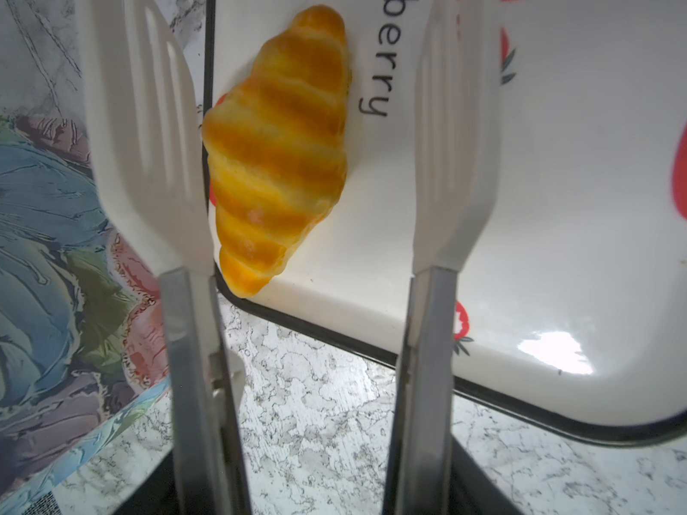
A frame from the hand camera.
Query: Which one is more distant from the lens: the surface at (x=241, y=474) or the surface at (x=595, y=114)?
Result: The surface at (x=595, y=114)
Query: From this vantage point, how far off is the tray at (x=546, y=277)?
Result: Approximately 147 millimeters
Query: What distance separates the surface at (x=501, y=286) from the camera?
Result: Approximately 154 millimeters
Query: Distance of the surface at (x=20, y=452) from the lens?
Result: Approximately 110 millimeters
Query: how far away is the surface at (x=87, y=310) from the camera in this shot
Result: Approximately 150 millimeters
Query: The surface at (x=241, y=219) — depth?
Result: Approximately 142 millimeters
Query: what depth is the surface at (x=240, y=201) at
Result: Approximately 137 millimeters
